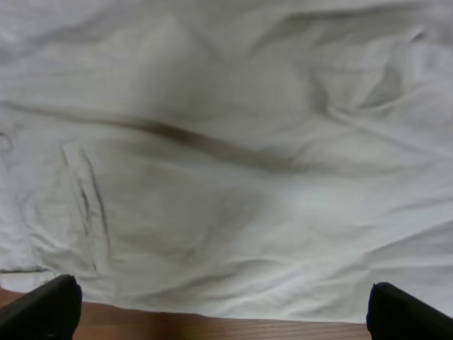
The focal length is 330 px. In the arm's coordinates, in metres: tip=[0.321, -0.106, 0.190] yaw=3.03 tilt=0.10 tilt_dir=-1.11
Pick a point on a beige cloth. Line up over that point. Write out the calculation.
Beige cloth: at (236, 168)
Where the gripper would land: (238, 136)
Error right in the image ≈ -0.001 m
Error up in the image ≈ -0.028 m
Image right, in the arm's axes = (cos(yaw), sin(yaw)) = (cos(3.03), sin(3.03)) = (-0.994, 0.111)
Image up, in the arm's axes = (-sin(yaw), cos(yaw)) = (-0.111, -0.994)
Move = error right · image right + error up · image up = -0.001 · (-0.994, 0.111) + (-0.028) · (-0.111, -0.994) = (0.004, 0.028) m
New position = tip + move = (0.321, -0.106) + (0.004, 0.028) = (0.325, -0.078) m
Distance to move = √(0.004² + 0.028²) = 0.028 m
Lined up to begin with (within 0.02 m)? 0.028 ≥ 0.02, so no
